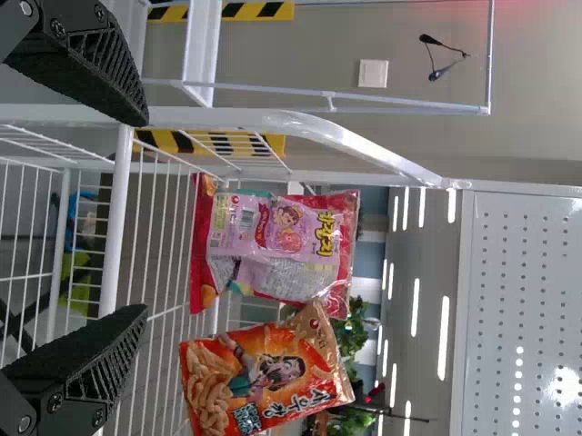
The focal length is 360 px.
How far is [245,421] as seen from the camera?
467mm

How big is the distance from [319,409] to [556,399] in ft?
1.002

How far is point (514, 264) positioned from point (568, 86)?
1.364 metres

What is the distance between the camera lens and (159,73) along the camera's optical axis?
1.797 metres

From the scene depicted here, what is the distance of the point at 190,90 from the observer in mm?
1408

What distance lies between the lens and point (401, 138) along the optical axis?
1511 mm

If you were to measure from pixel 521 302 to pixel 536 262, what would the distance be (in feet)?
0.190

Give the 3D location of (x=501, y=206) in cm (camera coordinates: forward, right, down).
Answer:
(48.2, 28.7, -1.1)

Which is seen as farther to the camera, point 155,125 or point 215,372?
point 215,372

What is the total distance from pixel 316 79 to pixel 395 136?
440 millimetres

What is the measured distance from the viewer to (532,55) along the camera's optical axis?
1.447m

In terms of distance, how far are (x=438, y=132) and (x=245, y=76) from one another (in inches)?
35.89

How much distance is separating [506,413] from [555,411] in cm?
5.9

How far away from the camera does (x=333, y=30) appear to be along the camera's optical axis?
1623mm

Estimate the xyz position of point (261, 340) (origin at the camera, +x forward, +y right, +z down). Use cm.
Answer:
(45.3, -3.7, 16.0)

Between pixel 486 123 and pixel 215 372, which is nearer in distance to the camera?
pixel 215 372

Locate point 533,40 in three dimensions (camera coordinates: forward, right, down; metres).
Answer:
(1.453, 0.998, -0.717)

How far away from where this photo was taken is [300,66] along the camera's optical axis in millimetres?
1635

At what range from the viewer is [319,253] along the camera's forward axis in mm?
466

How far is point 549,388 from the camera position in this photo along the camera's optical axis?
45.8cm

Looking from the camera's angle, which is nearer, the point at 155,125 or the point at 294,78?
the point at 155,125

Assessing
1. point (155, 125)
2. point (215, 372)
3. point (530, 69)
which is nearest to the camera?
point (155, 125)

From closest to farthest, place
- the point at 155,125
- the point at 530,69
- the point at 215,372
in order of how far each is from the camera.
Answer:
1. the point at 155,125
2. the point at 215,372
3. the point at 530,69
